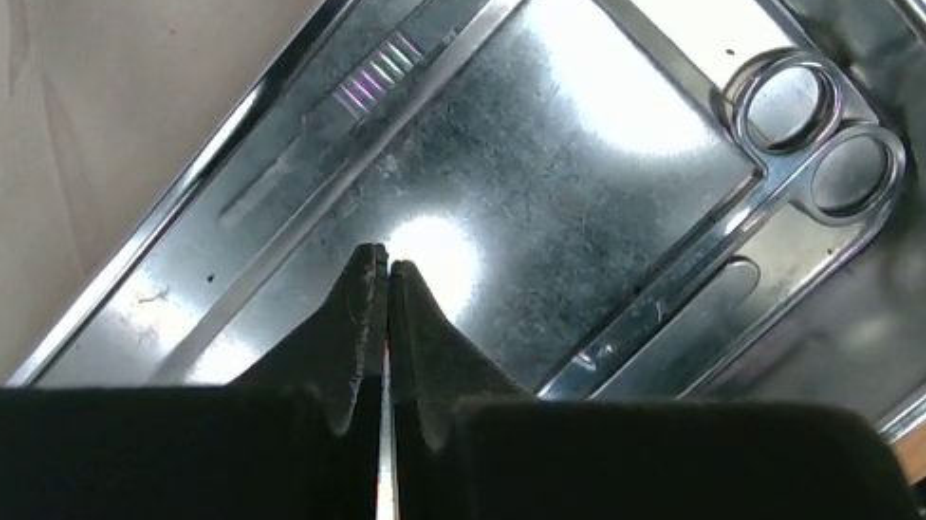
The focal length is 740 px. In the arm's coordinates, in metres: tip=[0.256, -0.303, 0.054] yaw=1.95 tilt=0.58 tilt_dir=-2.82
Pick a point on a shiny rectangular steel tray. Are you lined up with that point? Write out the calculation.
Shiny rectangular steel tray: at (634, 76)
Where the gripper would land: (384, 208)
Gap right in the picture ≈ 0.061 m
Gap up in the picture ≈ 0.034 m
Picture right, in the arm's axes = (cos(yaw), sin(yaw)) = (cos(1.95), sin(1.95)) = (-0.370, 0.929)
Picture up, in the arm's axes = (-sin(yaw), cos(yaw)) = (-0.929, -0.370)
Move = gap right · picture right + gap up · picture up = 0.061 · (-0.370, 0.929) + 0.034 · (-0.929, -0.370) = (-0.054, 0.044) m
Target = tip + move = (0.256, -0.303) + (-0.054, 0.044) = (0.202, -0.259) m
Length of the move = √((-0.054)² + 0.044²) = 0.070 m
Lined up (within 0.02 m)? 0.070 ≥ 0.02, so no
